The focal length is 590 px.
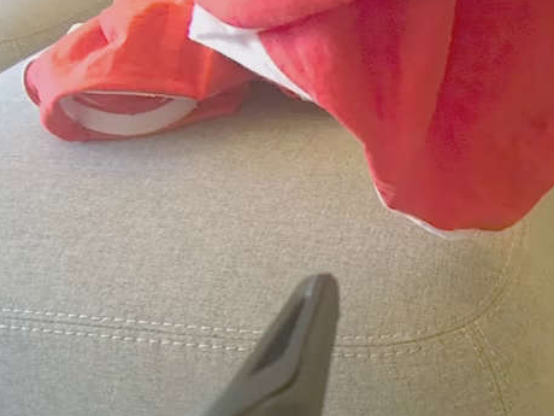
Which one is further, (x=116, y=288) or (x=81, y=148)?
(x=81, y=148)

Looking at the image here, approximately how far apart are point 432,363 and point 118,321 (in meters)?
0.161

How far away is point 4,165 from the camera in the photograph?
0.447 meters

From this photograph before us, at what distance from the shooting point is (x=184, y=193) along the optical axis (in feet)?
1.249

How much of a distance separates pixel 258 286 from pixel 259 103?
0.565ft

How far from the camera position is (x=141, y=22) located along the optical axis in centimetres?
39.3

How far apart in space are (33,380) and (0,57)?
586 mm

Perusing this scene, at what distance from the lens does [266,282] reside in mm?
322

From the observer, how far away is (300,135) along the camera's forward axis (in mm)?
409

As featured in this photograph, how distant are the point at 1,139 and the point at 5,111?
0.050 metres

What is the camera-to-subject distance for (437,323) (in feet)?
0.960

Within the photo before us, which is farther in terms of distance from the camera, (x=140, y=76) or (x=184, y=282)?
(x=140, y=76)

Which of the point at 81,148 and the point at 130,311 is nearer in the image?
the point at 130,311

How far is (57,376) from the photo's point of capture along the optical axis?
352 millimetres

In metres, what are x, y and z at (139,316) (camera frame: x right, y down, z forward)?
(-0.067, 0.056, 0.335)

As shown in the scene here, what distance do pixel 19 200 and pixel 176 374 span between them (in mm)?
159

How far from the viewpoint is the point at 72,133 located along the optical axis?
44.4cm

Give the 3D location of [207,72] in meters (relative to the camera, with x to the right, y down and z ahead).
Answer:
(-0.040, -0.083, 0.398)

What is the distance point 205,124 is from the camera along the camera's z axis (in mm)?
437

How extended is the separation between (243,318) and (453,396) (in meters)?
0.112

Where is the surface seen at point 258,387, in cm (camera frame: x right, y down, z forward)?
(-0.2, 2.5, 8.5)
